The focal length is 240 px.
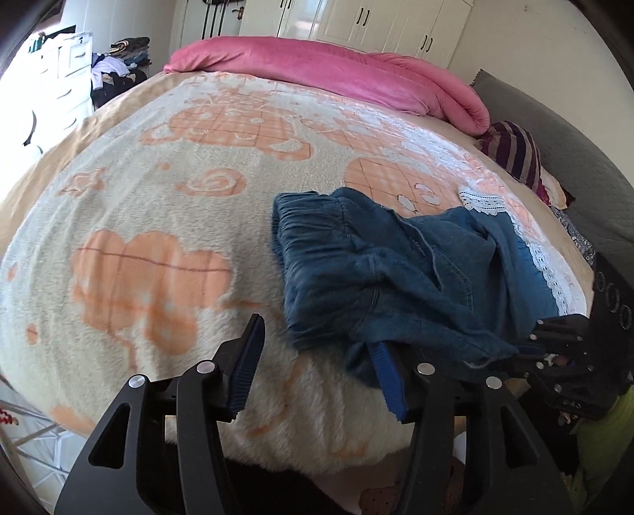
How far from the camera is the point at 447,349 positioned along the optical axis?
128 millimetres

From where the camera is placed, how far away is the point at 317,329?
5.13 inches

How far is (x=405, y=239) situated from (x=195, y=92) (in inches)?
22.33

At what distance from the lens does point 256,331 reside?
0.350 feet

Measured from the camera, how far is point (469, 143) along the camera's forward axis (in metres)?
0.907

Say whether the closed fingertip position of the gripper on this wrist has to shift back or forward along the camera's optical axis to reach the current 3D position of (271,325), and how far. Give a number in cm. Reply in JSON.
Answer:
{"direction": "forward", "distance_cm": 2.1}

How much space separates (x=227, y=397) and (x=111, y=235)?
0.179 meters

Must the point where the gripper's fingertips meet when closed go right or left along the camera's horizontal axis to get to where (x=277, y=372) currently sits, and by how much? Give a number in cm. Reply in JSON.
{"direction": "left", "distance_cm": 2.2}

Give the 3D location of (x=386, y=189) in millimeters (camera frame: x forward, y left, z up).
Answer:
(309, -96, 97)

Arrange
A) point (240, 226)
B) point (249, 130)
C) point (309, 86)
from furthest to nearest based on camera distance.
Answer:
point (309, 86), point (249, 130), point (240, 226)

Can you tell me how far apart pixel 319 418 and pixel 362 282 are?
0.088 meters

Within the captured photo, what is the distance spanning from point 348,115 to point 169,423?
0.615 meters

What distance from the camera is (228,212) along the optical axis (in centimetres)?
20.3

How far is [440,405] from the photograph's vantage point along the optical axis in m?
0.056

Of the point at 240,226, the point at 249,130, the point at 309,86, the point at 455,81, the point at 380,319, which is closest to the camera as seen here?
the point at 380,319

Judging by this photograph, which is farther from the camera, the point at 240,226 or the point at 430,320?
the point at 240,226

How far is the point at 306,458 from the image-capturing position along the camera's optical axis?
0.114 meters

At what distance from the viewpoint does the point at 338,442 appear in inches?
4.84

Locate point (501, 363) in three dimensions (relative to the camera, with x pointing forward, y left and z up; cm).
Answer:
(14.0, -14.9, -8.2)

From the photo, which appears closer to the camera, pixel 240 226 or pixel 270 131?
pixel 240 226

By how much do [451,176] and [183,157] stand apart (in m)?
0.494

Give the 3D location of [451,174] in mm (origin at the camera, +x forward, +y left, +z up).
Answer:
(445, -296, 189)

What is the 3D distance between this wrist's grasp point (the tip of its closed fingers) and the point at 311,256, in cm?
3.8

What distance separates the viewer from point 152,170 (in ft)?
0.710

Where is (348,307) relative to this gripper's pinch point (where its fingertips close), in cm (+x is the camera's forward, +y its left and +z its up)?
(0.1, -1.9, 1.0)

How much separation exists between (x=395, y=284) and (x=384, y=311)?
1.7cm
